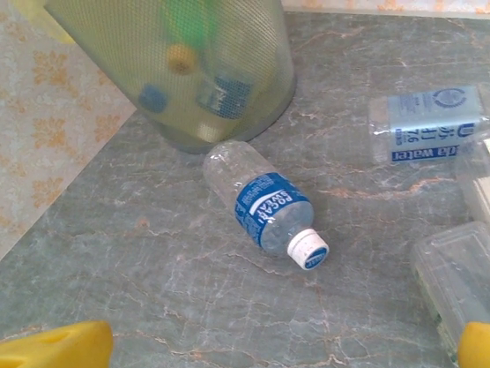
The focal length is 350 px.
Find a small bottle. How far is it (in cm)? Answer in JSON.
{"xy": [273, 211], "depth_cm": 29.7}
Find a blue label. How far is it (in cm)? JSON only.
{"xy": [269, 193], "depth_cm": 30.5}
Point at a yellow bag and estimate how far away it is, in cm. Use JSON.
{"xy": [33, 19], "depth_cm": 32.6}
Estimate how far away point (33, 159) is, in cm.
51.6
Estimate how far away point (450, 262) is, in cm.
23.8
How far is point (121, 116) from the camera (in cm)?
61.1
